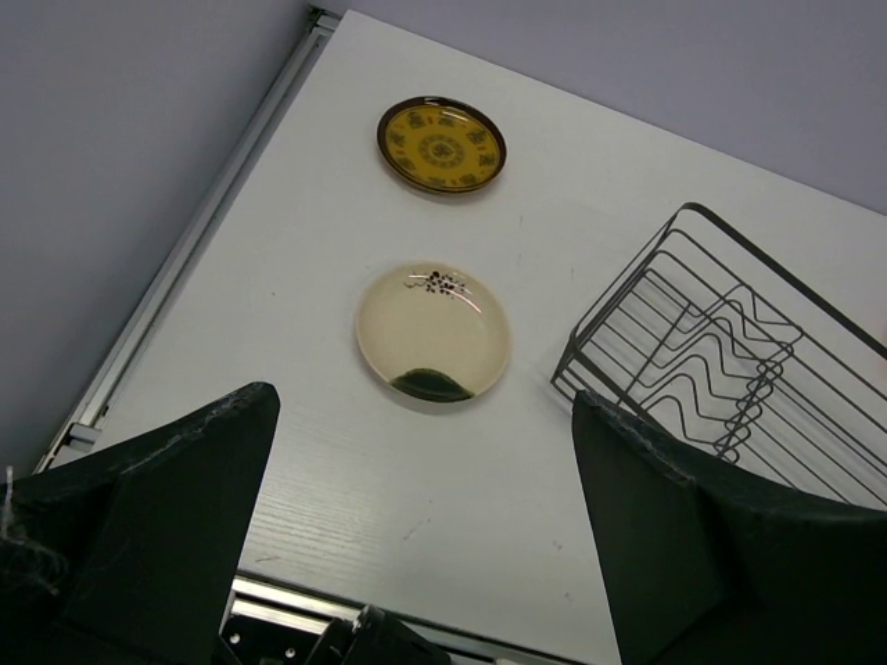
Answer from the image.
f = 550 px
- Could you tell me the width of the cream plate seen at (433, 326), in cm?
- About 15.3 centimetres
- Could you tell me the width of the dark yellow patterned plate seen at (438, 142), in cm?
- About 15.5 centimetres
- Measure the straight-line distance from the dish rack seen at (685, 342) to the cream plate seen at (433, 326). Answer in cm.
- About 28.9 centimetres
- between the dark yellow patterned plate seen at (438, 142) and the cream plate seen at (433, 326) which is further from camera
- The dark yellow patterned plate
- Please report the distance between the lens and the dish rack seen at (685, 342). Answer in cm.
- About 60.5 centimetres
